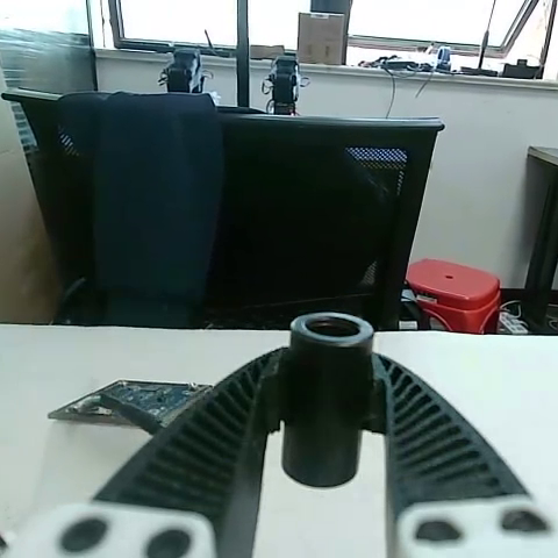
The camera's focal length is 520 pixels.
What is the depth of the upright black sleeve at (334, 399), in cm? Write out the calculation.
Physical size ≈ 2.2 cm
Edges: (283, 399), (370, 399)
Size in pixels = 370 - 283 = 87 px
Depth = focal length × physical size / size in pixels = 520 × 2.2 / 87 = 13.1 cm
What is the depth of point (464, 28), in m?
2.77
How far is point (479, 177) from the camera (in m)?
2.55
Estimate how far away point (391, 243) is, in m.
0.83
